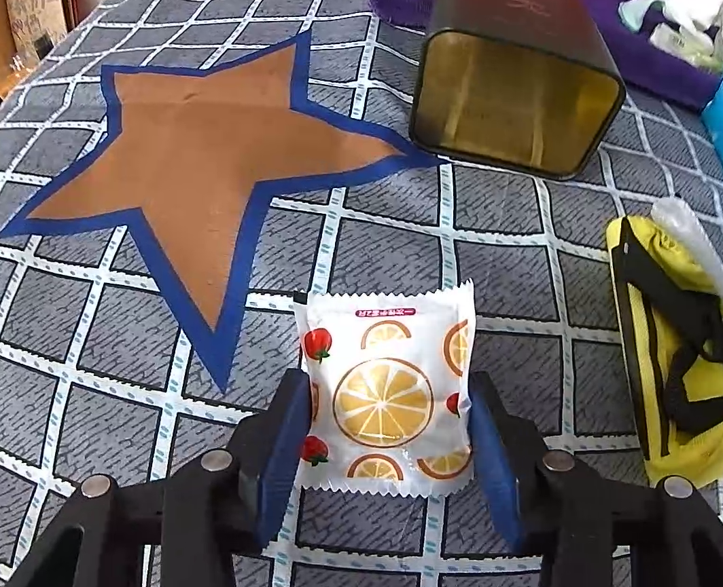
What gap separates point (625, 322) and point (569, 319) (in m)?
0.021

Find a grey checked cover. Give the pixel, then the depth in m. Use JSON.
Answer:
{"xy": [54, 348], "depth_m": 0.122}

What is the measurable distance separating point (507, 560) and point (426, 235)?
116 millimetres

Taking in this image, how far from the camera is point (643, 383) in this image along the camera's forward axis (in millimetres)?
112

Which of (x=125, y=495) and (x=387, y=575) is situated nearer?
(x=125, y=495)

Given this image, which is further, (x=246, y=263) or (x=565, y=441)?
(x=246, y=263)

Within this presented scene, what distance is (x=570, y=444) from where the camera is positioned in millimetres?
118

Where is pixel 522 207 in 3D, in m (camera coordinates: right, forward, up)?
(0.066, 0.160, 0.035)

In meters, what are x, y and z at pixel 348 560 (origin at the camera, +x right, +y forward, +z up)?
(-0.005, 0.102, -0.077)

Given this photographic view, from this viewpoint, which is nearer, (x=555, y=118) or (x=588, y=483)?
(x=588, y=483)

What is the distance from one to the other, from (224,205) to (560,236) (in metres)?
0.134

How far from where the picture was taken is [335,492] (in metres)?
0.112

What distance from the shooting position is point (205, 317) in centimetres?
13.2

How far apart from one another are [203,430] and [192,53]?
0.669 ft

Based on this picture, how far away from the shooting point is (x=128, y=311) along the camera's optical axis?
131mm

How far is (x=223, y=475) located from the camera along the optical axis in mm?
73

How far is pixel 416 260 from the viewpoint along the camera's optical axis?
145 millimetres

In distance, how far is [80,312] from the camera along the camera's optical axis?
0.425 ft
